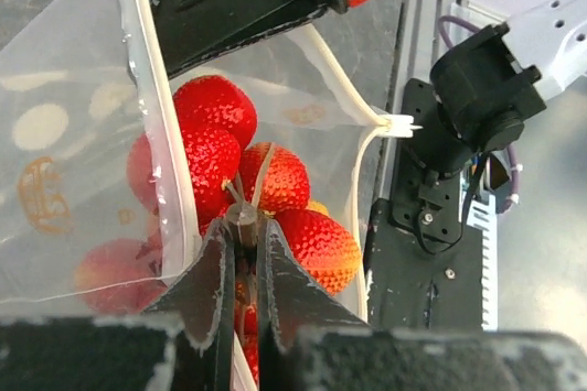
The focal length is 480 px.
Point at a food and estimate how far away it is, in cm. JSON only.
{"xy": [320, 240], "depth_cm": 16.9}
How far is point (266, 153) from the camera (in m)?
0.181
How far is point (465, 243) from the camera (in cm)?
45.6
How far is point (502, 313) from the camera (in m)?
0.432
